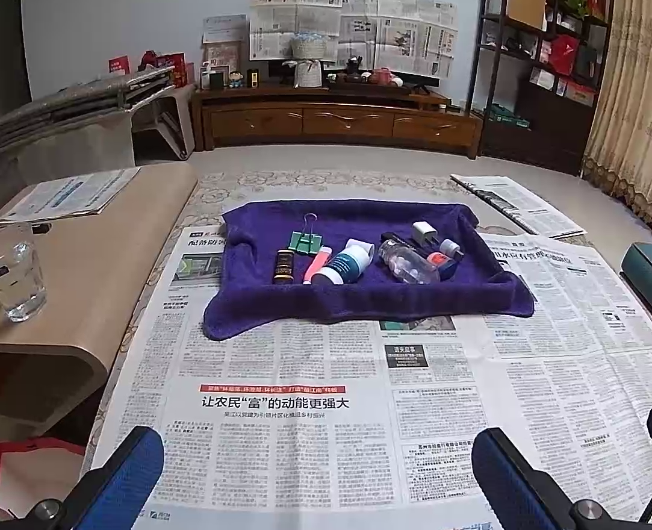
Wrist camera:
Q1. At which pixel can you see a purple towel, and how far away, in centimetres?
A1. column 262, row 308, 38.6 cm

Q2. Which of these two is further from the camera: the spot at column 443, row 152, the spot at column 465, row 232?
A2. The spot at column 443, row 152.

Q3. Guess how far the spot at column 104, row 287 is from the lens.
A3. 37.0 cm.

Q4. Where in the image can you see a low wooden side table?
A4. column 82, row 268

